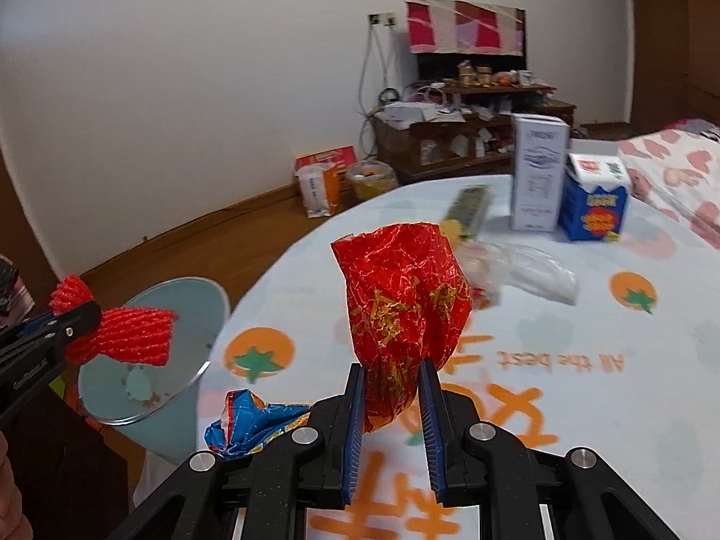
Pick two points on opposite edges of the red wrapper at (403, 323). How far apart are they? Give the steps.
True size ≈ 4.3 cm
Opposite edges: (351, 333), (469, 312)
Size in pixels = sqrt((469 - 351)^2 + (333 - 312)^2) = 120 px
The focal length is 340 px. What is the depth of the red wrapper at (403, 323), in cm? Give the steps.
Distance = focal length * true size / size in pixels = 340 * 4.3 / 120 = 12.2 cm
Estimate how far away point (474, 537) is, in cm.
14.1
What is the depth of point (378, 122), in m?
1.896
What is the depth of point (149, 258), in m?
1.708
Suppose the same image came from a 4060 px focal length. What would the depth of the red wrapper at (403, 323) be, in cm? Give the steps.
Distance = focal length * true size / size in pixels = 4060 * 4.3 / 120 = 145.5 cm
